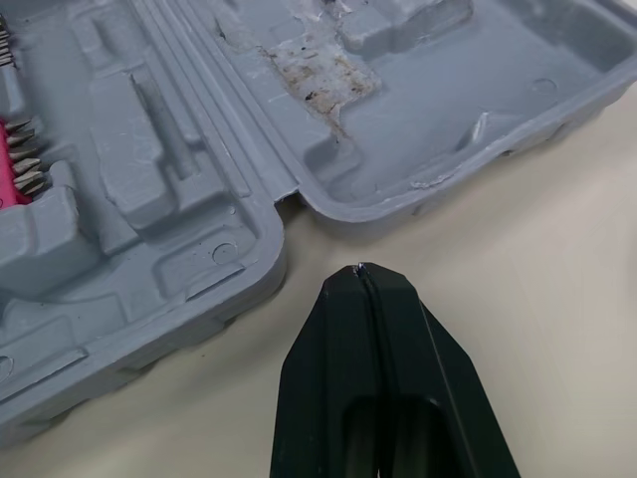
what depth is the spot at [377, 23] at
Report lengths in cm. Approximately 15.2cm
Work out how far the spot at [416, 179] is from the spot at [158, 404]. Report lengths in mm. Approximately 92mm
